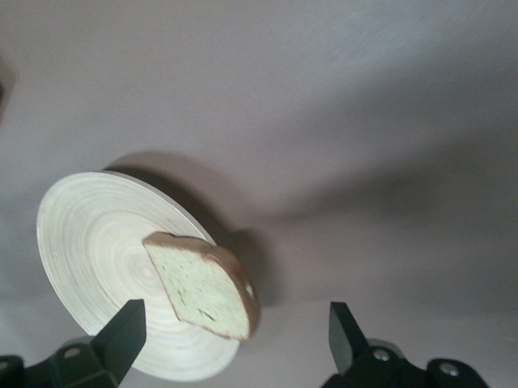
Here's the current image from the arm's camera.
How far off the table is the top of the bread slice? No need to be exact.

6 cm

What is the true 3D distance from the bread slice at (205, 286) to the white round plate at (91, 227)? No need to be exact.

19 cm

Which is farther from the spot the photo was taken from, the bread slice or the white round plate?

The white round plate

